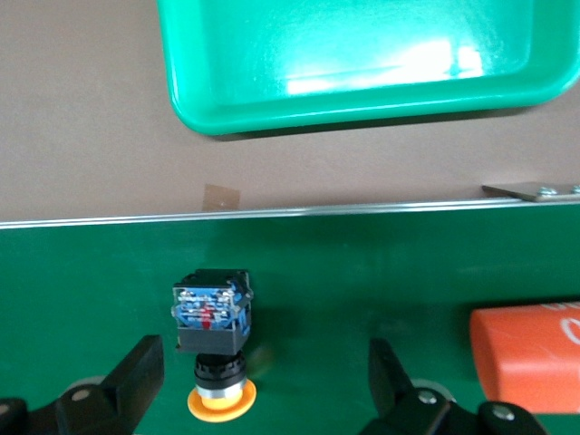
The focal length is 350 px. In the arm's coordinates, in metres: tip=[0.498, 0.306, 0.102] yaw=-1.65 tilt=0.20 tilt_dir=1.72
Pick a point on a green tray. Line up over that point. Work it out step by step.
Green tray: at (255, 63)
Going straight down, the gripper lands at: (285, 312)
Error right in the image ≈ -0.033 m
Error up in the image ≈ 0.153 m
Image right, in the arm's axes = (cos(yaw), sin(yaw)) = (cos(-1.65), sin(-1.65)) = (-0.079, -0.997)
Image up, in the arm's axes = (-sin(yaw), cos(yaw)) = (0.997, -0.079)
Move = error right * image right + error up * image up = -0.033 * (-0.079, -0.997) + 0.153 * (0.997, -0.079) = (0.155, 0.021) m
New position = tip + move = (0.498, 0.306) + (0.155, 0.021) = (0.653, 0.327) m
Distance to move = sqrt(0.155^2 + 0.021^2) = 0.156 m
Lined up before the move (within 0.02 m)? 0.156 >= 0.02, so no
